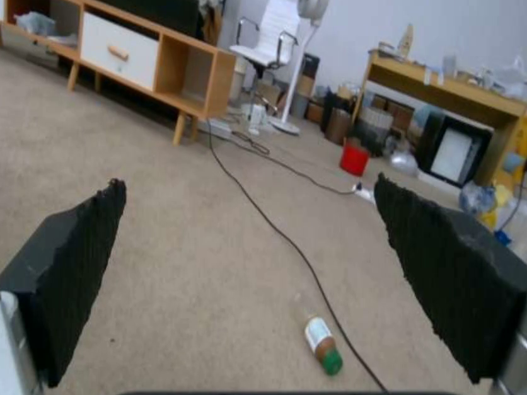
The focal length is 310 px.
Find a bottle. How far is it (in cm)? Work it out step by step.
Pixel: (322, 346)
Edge pixels: (306, 339), (328, 328)
Apparent span = √((328 − 306)² + (339 − 328)²) = 25 px
True span ≈ 4.9 cm
Depth = focal length × true span / apparent span = 310 × 4.9 / 25 = 60.8 cm
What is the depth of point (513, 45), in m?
3.332
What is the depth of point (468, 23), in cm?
342.1
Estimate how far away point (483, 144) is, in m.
2.759
